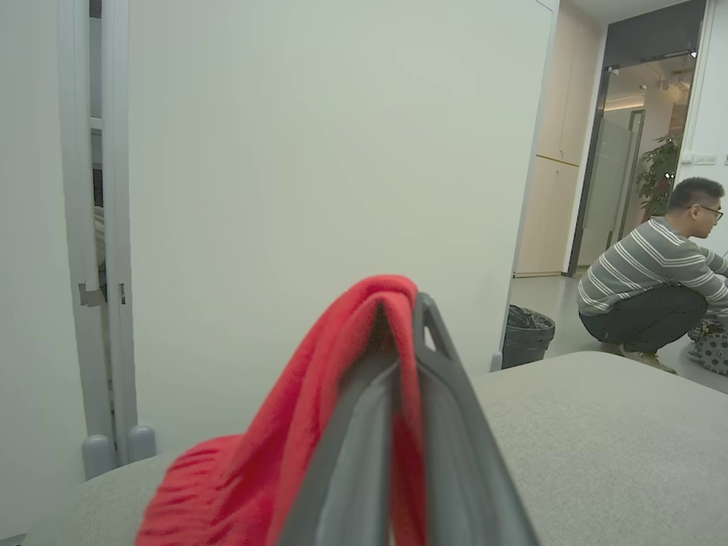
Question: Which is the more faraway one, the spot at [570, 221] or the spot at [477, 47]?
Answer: spot at [570, 221]

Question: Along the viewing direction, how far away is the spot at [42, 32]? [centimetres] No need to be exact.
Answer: 53

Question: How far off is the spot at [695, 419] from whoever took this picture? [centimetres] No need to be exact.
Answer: 54

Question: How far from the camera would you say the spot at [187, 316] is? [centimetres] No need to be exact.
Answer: 70

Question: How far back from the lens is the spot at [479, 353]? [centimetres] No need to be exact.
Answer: 108

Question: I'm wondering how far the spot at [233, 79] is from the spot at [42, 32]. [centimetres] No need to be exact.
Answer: 26

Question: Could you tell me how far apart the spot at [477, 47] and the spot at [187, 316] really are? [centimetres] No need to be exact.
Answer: 85

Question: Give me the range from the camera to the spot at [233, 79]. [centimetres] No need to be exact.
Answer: 65

